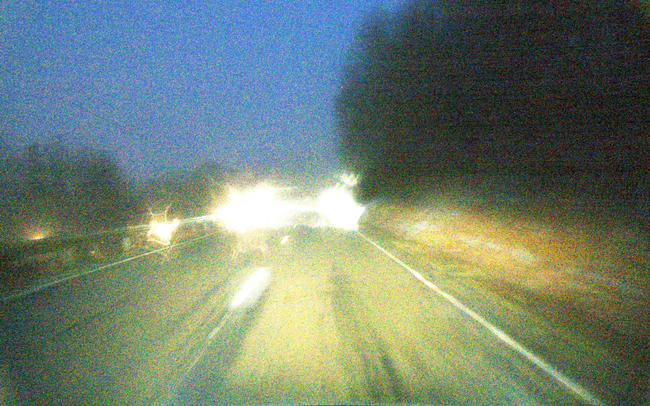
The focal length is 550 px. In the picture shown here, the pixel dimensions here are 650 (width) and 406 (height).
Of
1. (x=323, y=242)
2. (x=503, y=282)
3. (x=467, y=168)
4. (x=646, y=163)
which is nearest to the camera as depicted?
(x=503, y=282)

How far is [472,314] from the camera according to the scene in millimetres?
7881

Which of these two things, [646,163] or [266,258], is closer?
[646,163]

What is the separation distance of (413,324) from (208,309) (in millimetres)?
2915

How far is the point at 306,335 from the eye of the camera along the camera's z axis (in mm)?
6560

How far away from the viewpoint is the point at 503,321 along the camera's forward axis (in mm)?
7106

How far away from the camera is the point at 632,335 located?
5908 millimetres

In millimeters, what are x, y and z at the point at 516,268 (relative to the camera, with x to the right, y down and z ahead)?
(3676, 1300, 10822)

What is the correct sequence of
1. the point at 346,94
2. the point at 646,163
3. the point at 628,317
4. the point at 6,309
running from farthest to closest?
the point at 346,94, the point at 646,163, the point at 6,309, the point at 628,317

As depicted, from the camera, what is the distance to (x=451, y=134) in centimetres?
2595

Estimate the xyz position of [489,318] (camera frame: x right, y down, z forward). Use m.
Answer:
(2.16, 1.54, 7.42)

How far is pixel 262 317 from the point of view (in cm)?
717

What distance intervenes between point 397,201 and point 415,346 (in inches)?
1353

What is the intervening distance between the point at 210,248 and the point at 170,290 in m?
8.27

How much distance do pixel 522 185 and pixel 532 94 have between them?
3632 mm

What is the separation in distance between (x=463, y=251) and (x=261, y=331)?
9.26 meters

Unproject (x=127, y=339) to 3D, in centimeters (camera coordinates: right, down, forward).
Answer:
(-227, 149, 611)

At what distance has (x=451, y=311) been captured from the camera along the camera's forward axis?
25.8 ft

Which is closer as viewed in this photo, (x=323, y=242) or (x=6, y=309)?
(x=6, y=309)

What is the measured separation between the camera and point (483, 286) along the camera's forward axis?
9181 mm

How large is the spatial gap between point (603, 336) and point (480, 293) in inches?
115

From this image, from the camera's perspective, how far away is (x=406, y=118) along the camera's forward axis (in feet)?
104
